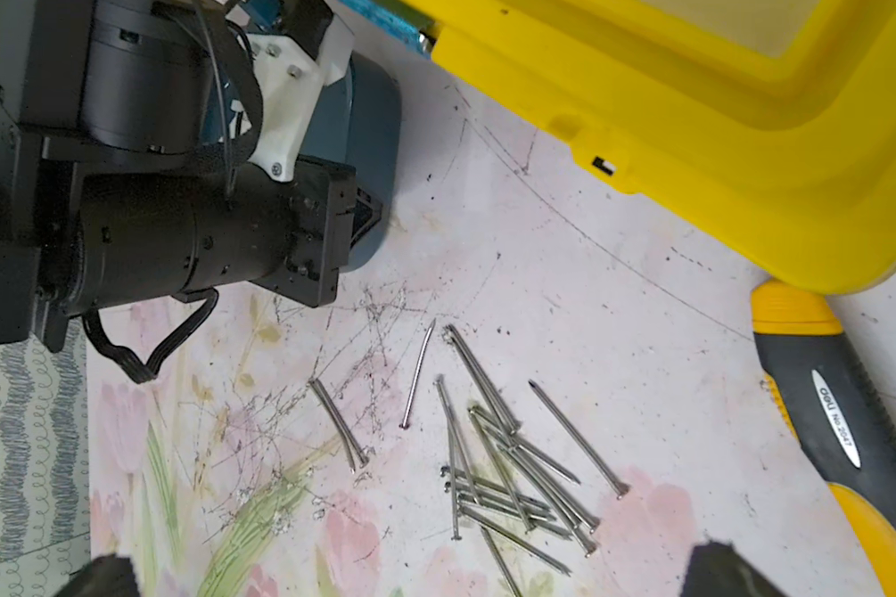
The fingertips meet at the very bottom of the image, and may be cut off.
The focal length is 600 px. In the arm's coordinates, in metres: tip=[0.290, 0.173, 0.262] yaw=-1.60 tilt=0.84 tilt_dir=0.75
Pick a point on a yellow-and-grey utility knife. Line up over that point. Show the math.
Yellow-and-grey utility knife: at (819, 384)
Spot straight below the gripper: (730, 396)
Gap right in the image: about 0.038 m
Gap up in the image: about 0.010 m
Image right, in the arm's axes = (cos(yaw), sin(yaw)) = (cos(-1.60), sin(-1.60)) = (-0.029, -1.000)
Image up, in the arm's axes = (-sin(yaw), cos(yaw)) = (1.000, -0.029)
Move = gap right * image right + gap up * image up = 0.038 * (-0.029, -1.000) + 0.010 * (1.000, -0.029) = (0.009, -0.038) m
Target = tip + move = (0.290, 0.173) + (0.009, -0.038) = (0.299, 0.135) m
Distance to move = sqrt(0.009^2 + (-0.038)^2) = 0.039 m
Lined up already (within 0.02 m)? 0.039 >= 0.02, so no
